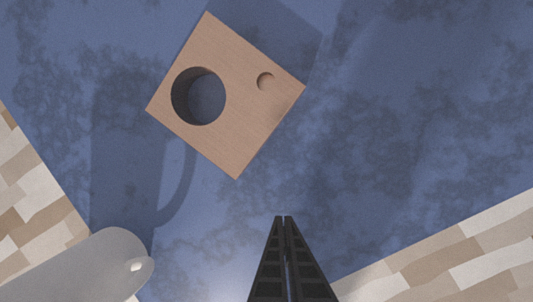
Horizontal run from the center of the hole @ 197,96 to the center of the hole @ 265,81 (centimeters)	5 cm
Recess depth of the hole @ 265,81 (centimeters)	1 cm
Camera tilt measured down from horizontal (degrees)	80°
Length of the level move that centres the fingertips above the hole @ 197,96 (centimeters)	10 cm
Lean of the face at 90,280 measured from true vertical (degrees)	0°
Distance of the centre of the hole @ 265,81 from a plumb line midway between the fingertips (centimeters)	9 cm
